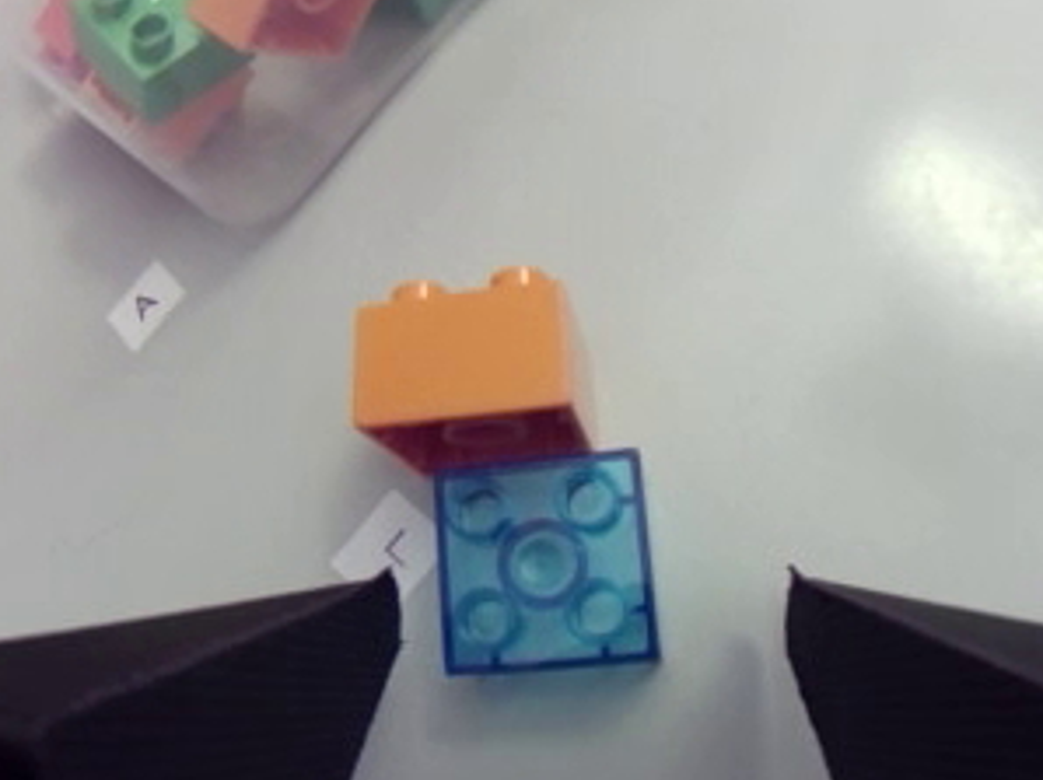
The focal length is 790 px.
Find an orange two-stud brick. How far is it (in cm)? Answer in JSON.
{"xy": [467, 376], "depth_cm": 10.9}
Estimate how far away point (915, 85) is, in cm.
15.2
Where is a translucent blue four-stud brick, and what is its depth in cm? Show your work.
Position in the image: (547, 564)
Endpoints: (535, 463), (552, 669)
Span in pixels = √((552 - 535)² + (669 - 463)²) = 207 px
Real span ≈ 3.0 cm
Depth = focal length × real span / span in pixels = 790 × 3.0 / 207 = 11.4 cm
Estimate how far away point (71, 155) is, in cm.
18.0
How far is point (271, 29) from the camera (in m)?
0.122
